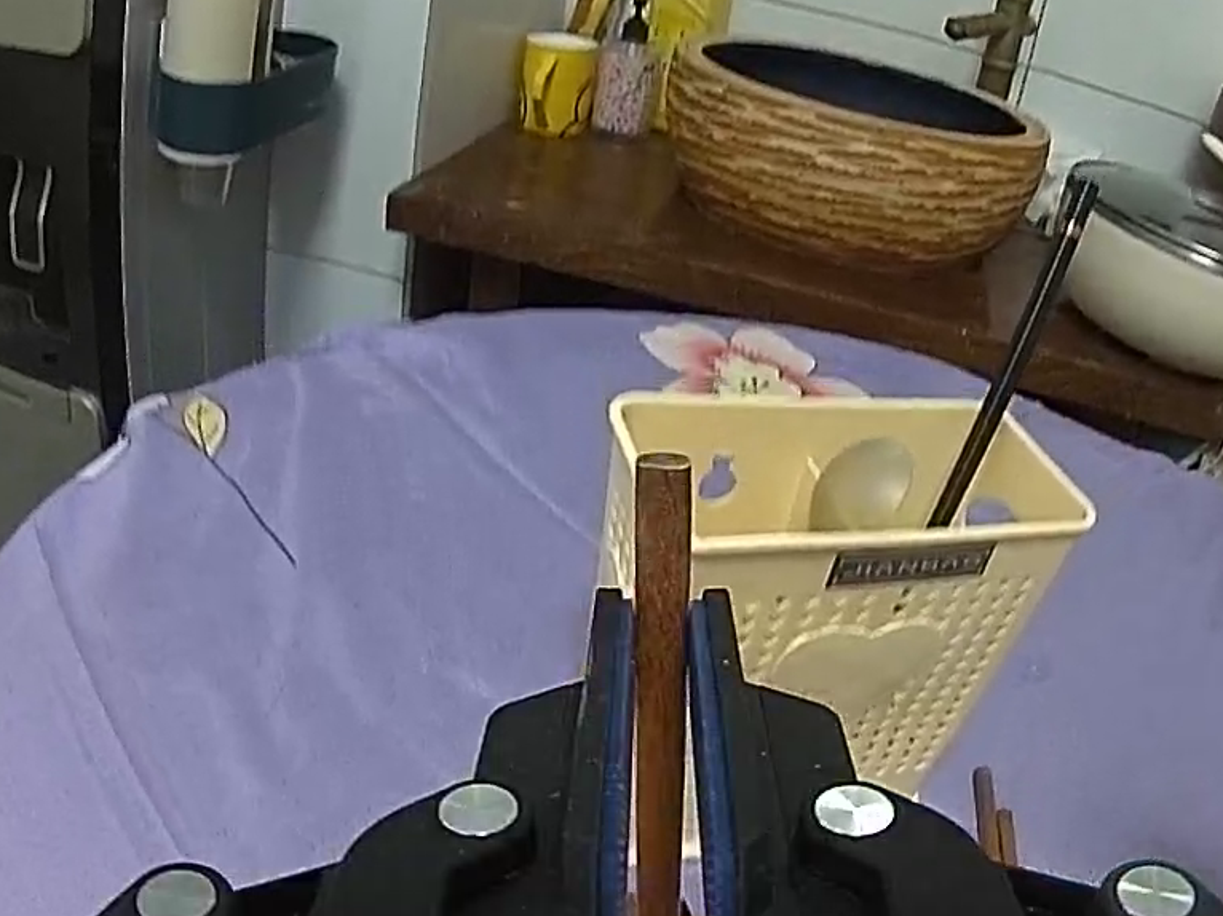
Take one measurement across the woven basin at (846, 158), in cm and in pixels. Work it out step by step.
Actual size ~ 34.1 cm
Edge pixels: (667, 111), (1025, 206)
Apparent size = sqrt((1025 - 667)**2 + (206 - 111)**2) = 370 px
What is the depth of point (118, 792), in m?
0.289
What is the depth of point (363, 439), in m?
0.498
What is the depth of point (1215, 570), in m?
0.511
